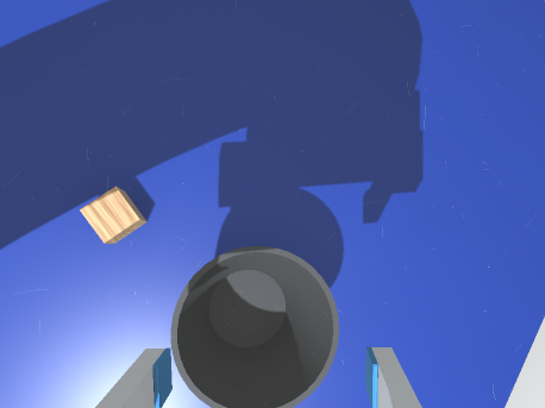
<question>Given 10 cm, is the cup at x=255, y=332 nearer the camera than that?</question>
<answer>no</answer>
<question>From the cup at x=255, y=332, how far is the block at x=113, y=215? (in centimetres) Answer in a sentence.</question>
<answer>The actual distance between the cup at x=255, y=332 and the block at x=113, y=215 is close to 11.9 cm.</answer>
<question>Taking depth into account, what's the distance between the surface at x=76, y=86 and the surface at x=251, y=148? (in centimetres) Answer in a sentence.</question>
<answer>Going straight from the surface at x=76, y=86 to the surface at x=251, y=148 covers 12.4 cm.</answer>
